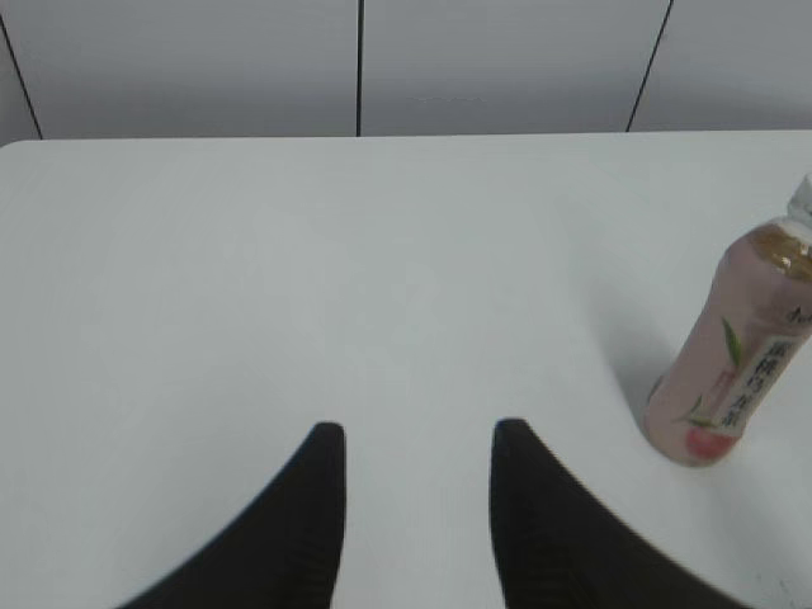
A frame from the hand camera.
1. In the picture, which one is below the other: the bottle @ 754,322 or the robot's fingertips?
The robot's fingertips
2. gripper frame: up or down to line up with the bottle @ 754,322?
Down
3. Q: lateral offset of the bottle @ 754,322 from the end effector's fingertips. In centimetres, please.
19.3 cm to the right
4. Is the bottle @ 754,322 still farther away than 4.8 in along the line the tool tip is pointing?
Yes
